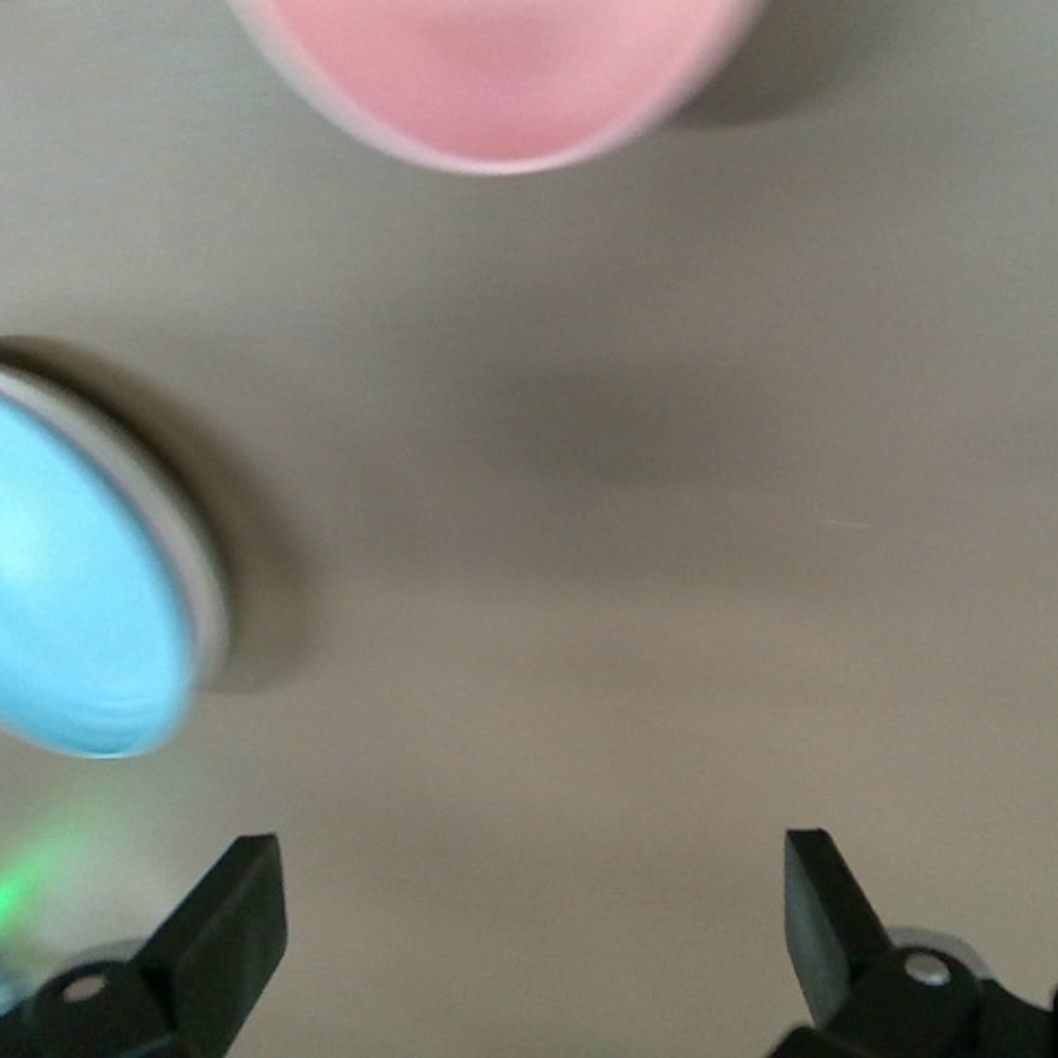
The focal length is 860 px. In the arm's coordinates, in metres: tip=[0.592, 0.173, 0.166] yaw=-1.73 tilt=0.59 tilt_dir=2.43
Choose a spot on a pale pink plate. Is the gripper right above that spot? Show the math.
Pale pink plate: at (468, 87)
Where the gripper would land: (720, 433)
Gap right in the image ≈ -0.076 m
Gap up in the image ≈ 0.109 m
Image right, in the arm's axes = (cos(yaw), sin(yaw)) = (cos(-1.73), sin(-1.73)) = (-0.159, -0.987)
Image up, in the arm's axes = (-sin(yaw), cos(yaw)) = (0.987, -0.159)
Move = gap right · image right + gap up · image up = -0.076 · (-0.159, -0.987) + 0.109 · (0.987, -0.159) = (0.120, 0.058) m
Target = tip + move = (0.592, 0.173) + (0.120, 0.058) = (0.712, 0.231) m
Length of the move = √(0.120² + 0.058²) = 0.133 m
Lined up (within 0.02 m)? 0.133 ≥ 0.02, so no
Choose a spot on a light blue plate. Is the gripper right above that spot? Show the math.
Light blue plate: at (51, 583)
Where the gripper would land: (720, 433)
Gap right in the image ≈ -0.317 m
Gap up in the image ≈ -0.115 m
Image right, in the arm's axes = (cos(yaw), sin(yaw)) = (cos(-1.73), sin(-1.73)) = (-0.159, -0.987)
Image up, in the arm's axes = (-sin(yaw), cos(yaw)) = (0.987, -0.159)
Move = gap right · image right + gap up · image up = -0.317 · (-0.159, -0.987) + (-0.115) · (0.987, -0.159) = (-0.063, 0.331) m
Target = tip + move = (0.592, 0.173) + (-0.063, 0.331) = (0.529, 0.504) m
Length of the move = √((-0.063)² + 0.331²) = 0.337 m
Lined up (within 0.02 m)? 0.337 ≥ 0.02, so no
